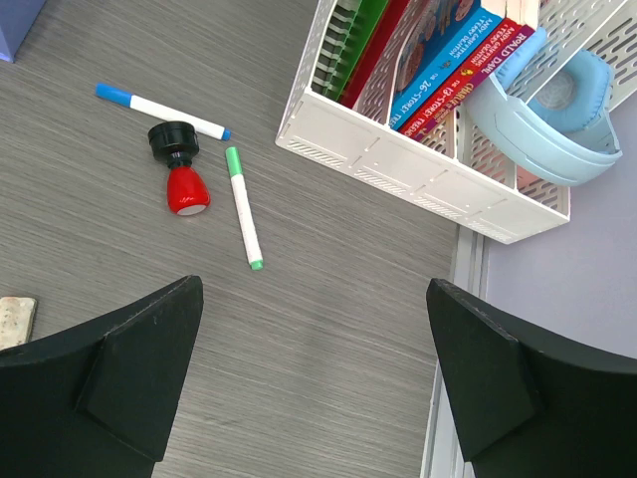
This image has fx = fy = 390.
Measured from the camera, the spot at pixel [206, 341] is 32.5 cm away.
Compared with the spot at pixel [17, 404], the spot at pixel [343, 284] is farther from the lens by 33.3 cm.
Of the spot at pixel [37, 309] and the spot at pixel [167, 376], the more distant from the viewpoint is the spot at pixel [37, 309].
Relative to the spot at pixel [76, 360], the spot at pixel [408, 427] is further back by 30.0 cm.
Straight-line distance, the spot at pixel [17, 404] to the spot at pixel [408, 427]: 37.5 cm.
